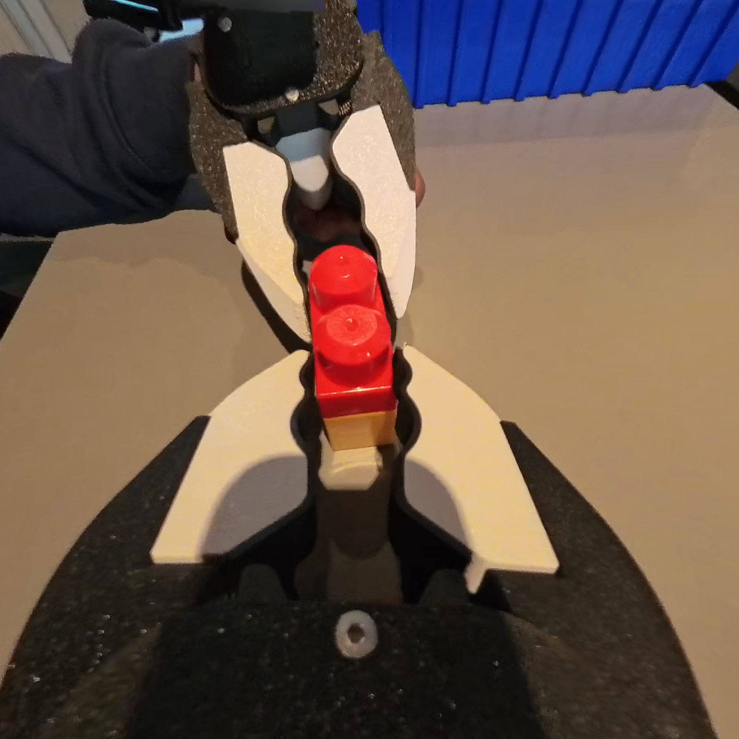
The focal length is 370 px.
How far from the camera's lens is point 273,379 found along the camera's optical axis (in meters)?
0.107

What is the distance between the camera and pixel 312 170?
7.55 inches

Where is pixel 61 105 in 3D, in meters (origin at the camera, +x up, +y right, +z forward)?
(0.175, -0.206, 0.238)

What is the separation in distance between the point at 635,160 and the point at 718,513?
277mm

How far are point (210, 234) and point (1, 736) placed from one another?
28.8 cm

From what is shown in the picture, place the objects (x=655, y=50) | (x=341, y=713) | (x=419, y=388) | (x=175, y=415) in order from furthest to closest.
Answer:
(x=655, y=50), (x=175, y=415), (x=419, y=388), (x=341, y=713)

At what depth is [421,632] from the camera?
50mm

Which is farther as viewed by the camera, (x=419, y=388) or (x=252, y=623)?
(x=419, y=388)

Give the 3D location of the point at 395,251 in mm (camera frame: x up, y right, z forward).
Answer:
(52, 11, 163)

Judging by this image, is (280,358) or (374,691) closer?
(374,691)

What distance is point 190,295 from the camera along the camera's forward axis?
0.242m

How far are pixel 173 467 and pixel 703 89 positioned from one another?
0.533 meters

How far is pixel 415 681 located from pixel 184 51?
316mm

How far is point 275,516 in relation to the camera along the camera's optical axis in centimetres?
6.8

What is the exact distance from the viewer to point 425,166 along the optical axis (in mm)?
314

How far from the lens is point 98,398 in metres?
0.201

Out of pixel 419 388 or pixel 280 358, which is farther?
pixel 280 358

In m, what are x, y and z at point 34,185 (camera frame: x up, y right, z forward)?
(0.132, -0.242, 0.255)

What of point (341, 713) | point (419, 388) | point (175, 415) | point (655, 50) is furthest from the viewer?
point (655, 50)

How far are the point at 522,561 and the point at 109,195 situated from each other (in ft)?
1.117

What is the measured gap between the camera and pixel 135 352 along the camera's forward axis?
218 mm

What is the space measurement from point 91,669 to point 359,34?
0.219 m

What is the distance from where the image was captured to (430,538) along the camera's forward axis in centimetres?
6.8
